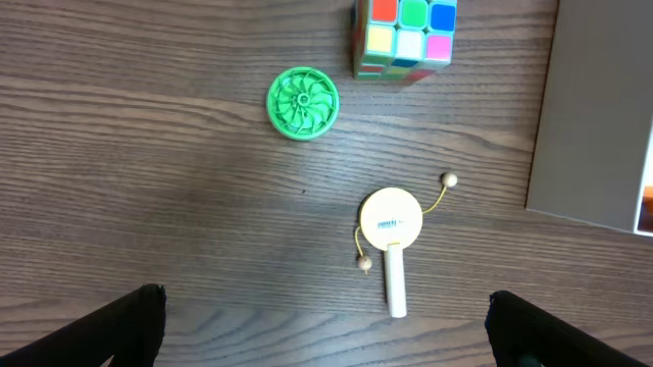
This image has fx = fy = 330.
For the colour cube at [404, 29] to end up at the green round toy, does it shift right or left?
Answer:
left
To place the colour cube at [404, 29] at the green round toy, would a person move it down or up in the picture?
Answer:
down
Would you say the green round toy is wider than 9 centimetres?
Answer:
no
In the image, does the white handle appear up or down from the green round toy?
Answer:
down
